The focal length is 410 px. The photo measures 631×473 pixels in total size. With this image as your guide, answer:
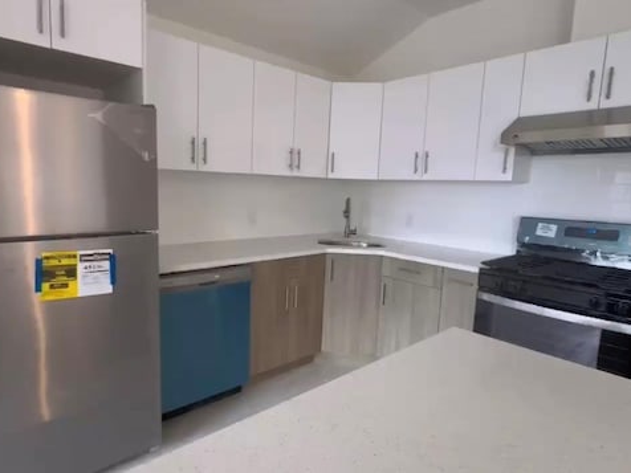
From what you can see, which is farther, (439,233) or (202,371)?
(439,233)

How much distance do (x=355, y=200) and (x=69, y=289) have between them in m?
2.70

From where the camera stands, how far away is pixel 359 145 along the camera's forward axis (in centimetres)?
319

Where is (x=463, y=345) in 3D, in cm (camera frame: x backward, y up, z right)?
(-120, -30, 41)

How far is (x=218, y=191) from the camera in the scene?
2939mm

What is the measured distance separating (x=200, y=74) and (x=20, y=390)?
1836 mm

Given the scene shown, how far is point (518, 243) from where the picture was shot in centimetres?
286

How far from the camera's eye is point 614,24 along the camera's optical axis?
2.33 metres

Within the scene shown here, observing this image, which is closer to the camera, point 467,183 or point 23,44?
point 23,44

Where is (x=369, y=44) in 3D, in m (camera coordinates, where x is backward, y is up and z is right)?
(-3.34, 1.54, 0.42)

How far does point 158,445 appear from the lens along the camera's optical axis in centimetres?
197

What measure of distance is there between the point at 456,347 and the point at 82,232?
1393 millimetres

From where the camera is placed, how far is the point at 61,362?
5.12 ft

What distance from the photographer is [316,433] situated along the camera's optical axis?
73 cm

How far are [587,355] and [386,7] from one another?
97.3 inches

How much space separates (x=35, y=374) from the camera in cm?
150

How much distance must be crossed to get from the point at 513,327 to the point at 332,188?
1929 mm

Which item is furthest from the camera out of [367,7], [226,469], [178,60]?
[367,7]

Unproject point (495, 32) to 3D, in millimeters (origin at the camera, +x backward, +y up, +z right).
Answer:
(-3015, 1433, 1247)

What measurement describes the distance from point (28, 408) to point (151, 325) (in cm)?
55

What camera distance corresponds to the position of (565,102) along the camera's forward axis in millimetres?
2408

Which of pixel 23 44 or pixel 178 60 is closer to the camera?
pixel 23 44

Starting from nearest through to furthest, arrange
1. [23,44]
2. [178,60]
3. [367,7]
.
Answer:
[23,44]
[178,60]
[367,7]
